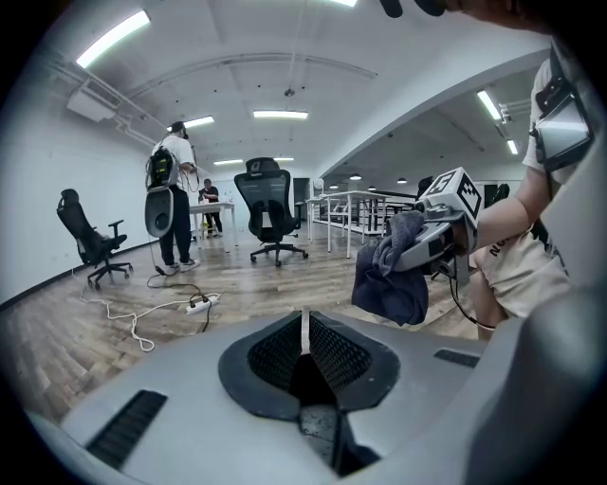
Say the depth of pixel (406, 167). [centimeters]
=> 434.6 centimeters
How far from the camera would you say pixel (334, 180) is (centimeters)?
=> 527.4 centimeters
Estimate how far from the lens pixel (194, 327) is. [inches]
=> 23.1 inches
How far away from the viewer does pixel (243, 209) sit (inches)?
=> 190.3 inches
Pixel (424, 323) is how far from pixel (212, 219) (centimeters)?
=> 451.1 centimeters
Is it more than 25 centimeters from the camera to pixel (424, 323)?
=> yes
